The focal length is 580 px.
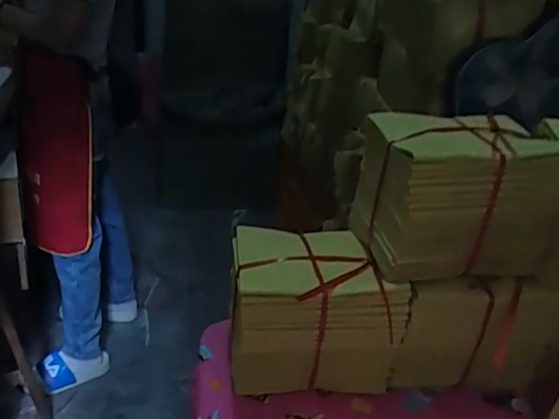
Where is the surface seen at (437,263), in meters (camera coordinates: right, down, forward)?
(0.146, 0.050, 0.553)

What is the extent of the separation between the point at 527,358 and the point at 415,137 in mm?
268

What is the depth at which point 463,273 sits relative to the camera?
1.891 feet

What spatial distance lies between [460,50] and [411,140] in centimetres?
76.3

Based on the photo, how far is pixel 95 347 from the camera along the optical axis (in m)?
1.518

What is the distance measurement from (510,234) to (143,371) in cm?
127.3

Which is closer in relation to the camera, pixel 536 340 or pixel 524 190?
pixel 524 190

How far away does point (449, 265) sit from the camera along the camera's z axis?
1.834 feet

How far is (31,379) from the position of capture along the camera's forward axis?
58.47 inches

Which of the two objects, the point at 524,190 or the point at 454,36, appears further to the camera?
the point at 454,36

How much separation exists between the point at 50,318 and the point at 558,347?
143.4 centimetres

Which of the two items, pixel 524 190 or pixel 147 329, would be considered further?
pixel 147 329

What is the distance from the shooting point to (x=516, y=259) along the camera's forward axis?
0.593 metres

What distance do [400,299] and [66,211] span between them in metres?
1.056

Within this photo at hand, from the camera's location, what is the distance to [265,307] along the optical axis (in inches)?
20.95

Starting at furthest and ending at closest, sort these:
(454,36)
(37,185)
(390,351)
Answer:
(37,185) → (454,36) → (390,351)

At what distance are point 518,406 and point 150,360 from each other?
4.077ft

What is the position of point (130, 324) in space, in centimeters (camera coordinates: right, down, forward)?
(-46.6, 36.0, 180.4)

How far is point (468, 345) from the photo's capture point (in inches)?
23.82

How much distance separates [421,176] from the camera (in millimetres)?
515

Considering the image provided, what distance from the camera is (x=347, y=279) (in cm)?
56.8

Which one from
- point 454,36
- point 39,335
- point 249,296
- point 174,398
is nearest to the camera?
point 249,296

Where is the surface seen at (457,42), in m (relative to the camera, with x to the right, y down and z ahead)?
(0.360, -0.338, 1.211)
